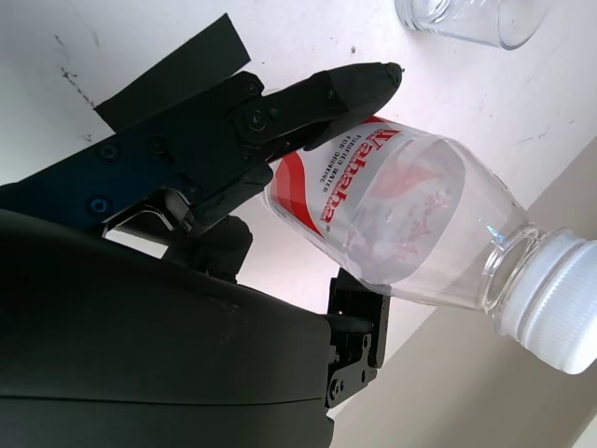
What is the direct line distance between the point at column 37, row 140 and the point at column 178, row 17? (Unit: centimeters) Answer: Roughly 9.7cm.
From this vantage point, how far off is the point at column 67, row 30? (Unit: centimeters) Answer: 17.1cm from the camera.
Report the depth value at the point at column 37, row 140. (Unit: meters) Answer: It's roughly 0.183m from the lens.
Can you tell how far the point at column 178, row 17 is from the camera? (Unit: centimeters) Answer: The point at column 178, row 17 sits about 19.5cm away.
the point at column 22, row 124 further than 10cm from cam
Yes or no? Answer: Yes.
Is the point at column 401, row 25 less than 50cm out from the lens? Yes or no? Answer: Yes.
